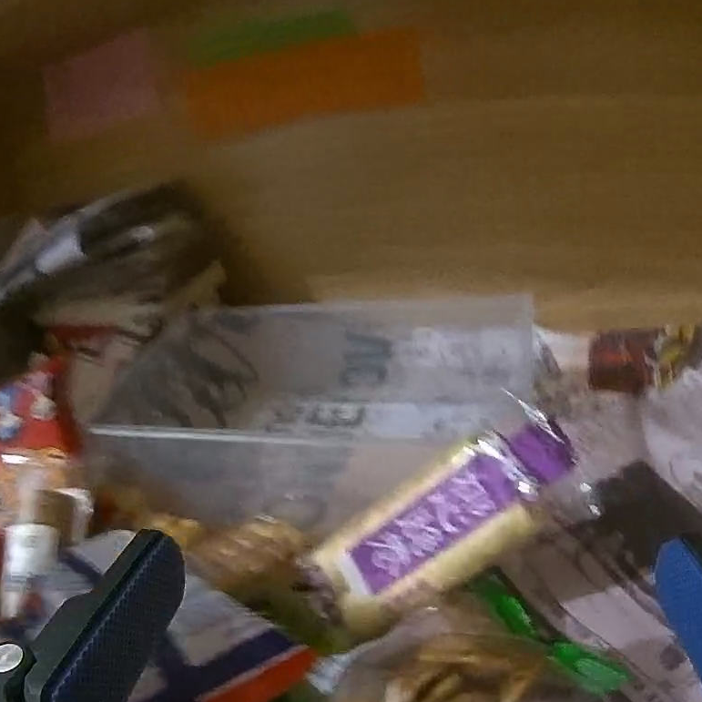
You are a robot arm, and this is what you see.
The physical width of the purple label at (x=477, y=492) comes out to two centimetres.
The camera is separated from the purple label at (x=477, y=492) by nineteen centimetres.
